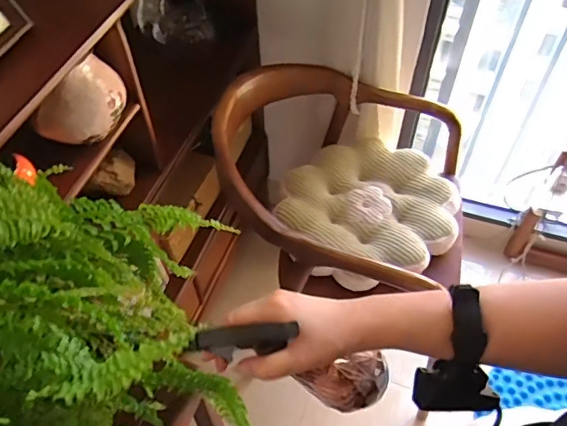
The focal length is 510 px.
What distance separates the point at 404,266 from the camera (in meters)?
1.105

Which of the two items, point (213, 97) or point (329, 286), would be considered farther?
point (213, 97)

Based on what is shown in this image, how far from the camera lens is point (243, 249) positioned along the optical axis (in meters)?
1.386

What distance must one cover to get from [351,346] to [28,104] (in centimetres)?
57.2

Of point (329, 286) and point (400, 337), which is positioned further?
point (329, 286)

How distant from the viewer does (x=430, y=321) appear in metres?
0.413

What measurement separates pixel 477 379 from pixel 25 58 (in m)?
0.686

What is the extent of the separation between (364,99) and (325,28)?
194 mm

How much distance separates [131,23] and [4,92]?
0.674 m

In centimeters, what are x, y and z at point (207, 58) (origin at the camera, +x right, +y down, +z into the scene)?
(-18.4, -37.2, 126.9)

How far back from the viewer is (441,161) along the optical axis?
129.7cm

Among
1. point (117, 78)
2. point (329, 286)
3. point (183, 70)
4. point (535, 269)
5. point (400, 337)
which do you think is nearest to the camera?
point (400, 337)

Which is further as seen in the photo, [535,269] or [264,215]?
[535,269]

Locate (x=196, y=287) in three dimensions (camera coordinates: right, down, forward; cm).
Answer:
(-23.3, 20.2, 138.2)

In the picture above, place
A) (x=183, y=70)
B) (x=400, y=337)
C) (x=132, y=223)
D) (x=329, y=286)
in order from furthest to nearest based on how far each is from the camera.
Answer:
1. (x=183, y=70)
2. (x=329, y=286)
3. (x=132, y=223)
4. (x=400, y=337)

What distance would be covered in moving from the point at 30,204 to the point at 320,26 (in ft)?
3.022

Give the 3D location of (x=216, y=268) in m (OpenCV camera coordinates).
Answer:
(-0.179, 0.150, 1.385)

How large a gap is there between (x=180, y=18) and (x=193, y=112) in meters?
0.225

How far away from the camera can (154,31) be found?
121.8 cm

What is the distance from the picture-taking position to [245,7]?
3.968 feet

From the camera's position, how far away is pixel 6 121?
69.9 centimetres

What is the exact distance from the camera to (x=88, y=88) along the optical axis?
749mm

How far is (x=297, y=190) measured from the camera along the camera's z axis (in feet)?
4.018
